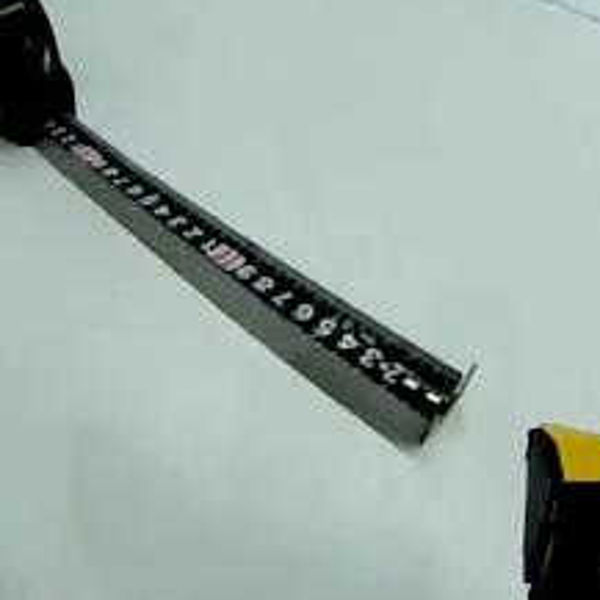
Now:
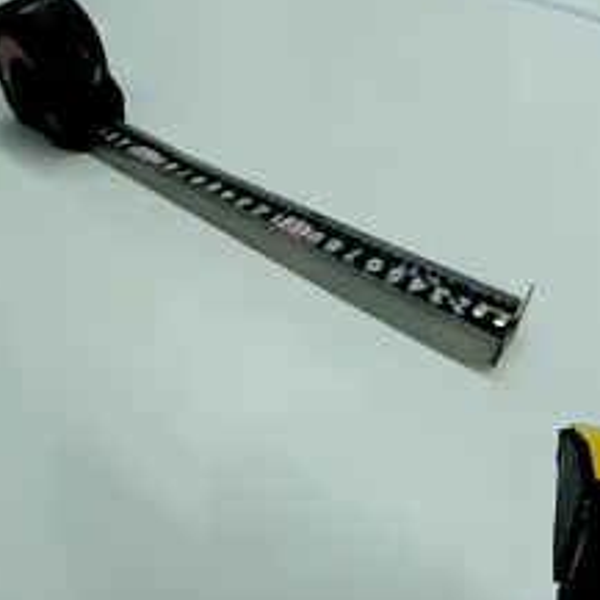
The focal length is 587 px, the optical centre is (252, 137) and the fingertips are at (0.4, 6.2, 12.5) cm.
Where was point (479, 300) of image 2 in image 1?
[415, 368]
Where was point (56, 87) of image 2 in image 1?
[3, 74]
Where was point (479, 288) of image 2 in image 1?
[417, 355]
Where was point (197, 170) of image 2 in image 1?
[137, 177]
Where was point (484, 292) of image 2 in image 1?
[422, 359]
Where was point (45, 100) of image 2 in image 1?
out of view
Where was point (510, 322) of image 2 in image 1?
[445, 399]
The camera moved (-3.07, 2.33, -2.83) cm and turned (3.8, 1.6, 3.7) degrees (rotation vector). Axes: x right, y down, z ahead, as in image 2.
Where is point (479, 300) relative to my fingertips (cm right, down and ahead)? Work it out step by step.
In image 1: (415, 368)
Lens distortion: noticeable, but triangulation still works here
With the camera's turn undone = (415, 368) rotated by (-3.8, -1.6, -3.7) degrees = (418, 401)
Parallax in y = 401 − 300 = 101 px
Pixels from centre = 401 − 137 = 264 px
Depth = (focal length × move down − pixels from centre × move ahead) / parallax = (587 × 2.33 − 264 × (-2.83)) / 101 = (1367.71 − (-747.12)) / 101 = 2114.83 / 101 = 20.9 cm
Right of the camera ≈ 8.8 cm
Down from the camera ≈ 6.3 cm
From the fingertips = (right, down, depth) − fingertips = (8.8, 6.3, 20.9) − (0.4, 6.2, 12.5) = (8.4, 0.1, 8.4) cm
If I closed now, would that point be between the fingertips? no
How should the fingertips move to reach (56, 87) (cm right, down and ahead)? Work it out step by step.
In image 1: (3, 74)
Lens distortion: too large to triangulate
Estimated depth ≈ 31.9 cm
Right of the camera ≈ -11.1 cm
Down from the camera ≈ -2.9 cm
From the fingertips = (right, down, depth) − fingertips = (-11.1, -2.9, 31.9) − (0.4, 6.2, 12.5) = (-11.5, -9.1, 19.4) cm
If I closed now, would that point be between the fingertips? no
